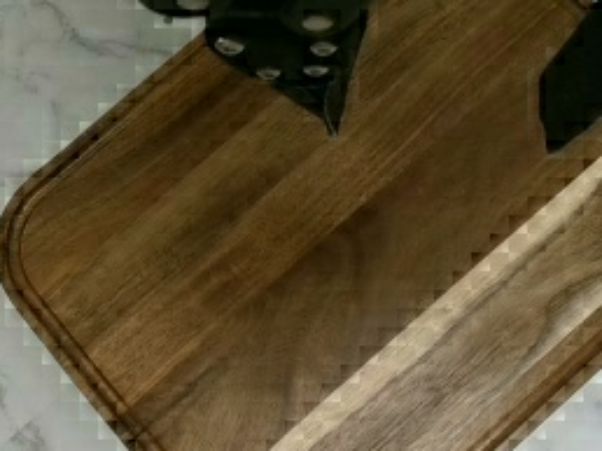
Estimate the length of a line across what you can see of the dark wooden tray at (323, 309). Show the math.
Physical size ≈ 26.7 cm
Edges: (245, 80), (535, 419)
Size in pixels = √((535 - 245)² + (419 - 80)²) = 446 px
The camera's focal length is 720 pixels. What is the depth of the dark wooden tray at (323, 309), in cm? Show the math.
Distance from the camera = focal length · physical size / size in pixels = 720 · 26.7 / 446 = 43.1 cm
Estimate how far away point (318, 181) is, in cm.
43.7
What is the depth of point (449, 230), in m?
0.43
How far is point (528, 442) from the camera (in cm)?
41.5
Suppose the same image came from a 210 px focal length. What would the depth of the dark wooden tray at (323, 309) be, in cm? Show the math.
Distance from the camera = focal length · physical size / size in pixels = 210 · 26.7 / 446 = 12.6 cm
